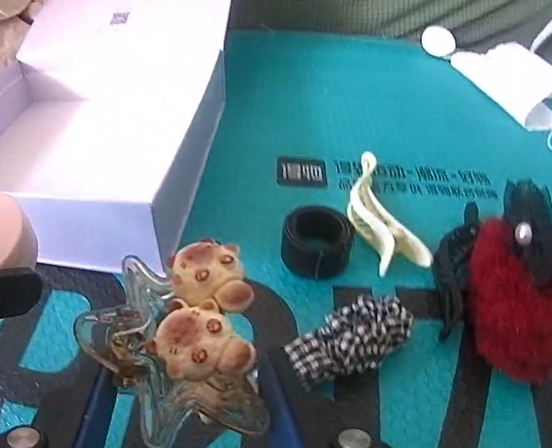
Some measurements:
<question>How far away from the viewer does the point at (175, 156) sit?</question>
<answer>roughly 25.6 centimetres</answer>
<question>Depth to the point at (520, 236), please.</question>
<answer>roughly 22.0 centimetres</answer>
<question>camera to the point at (18, 75) distance pls</question>
<answer>roughly 39.1 centimetres</answer>
<question>distance from camera to the point at (12, 277)?</question>
<answer>roughly 12.6 centimetres</answer>
<question>Along the viewing direction, how far away is the point at (52, 172)?</question>
<answer>roughly 33.2 centimetres</answer>
<question>How far does the point at (419, 129) lie from the point of view of this shot?</question>
<answer>roughly 40.5 centimetres</answer>
<question>What is the depth value of the point at (344, 403)?</question>
<answer>roughly 21.4 centimetres</answer>
